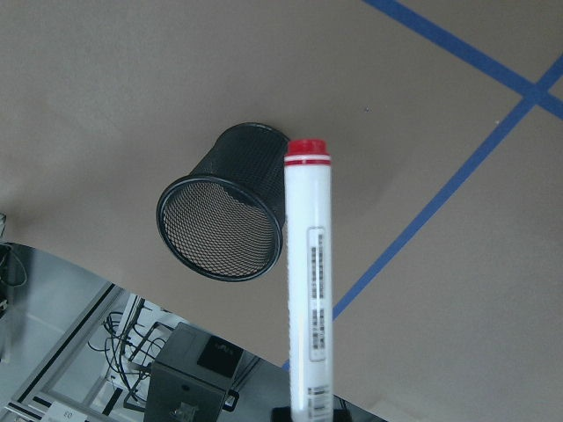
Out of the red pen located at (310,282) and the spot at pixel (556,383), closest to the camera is the red pen located at (310,282).
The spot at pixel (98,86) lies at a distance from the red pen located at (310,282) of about thirty-one centimetres.
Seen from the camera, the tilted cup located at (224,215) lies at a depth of thirty-six centimetres.
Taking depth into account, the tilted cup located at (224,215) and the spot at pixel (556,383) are thirty-eight centimetres apart.
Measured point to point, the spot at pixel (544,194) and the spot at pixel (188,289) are thirty-six centimetres apart.
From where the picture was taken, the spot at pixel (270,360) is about fifty-one centimetres away.
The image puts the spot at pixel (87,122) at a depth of thirty-eight centimetres.
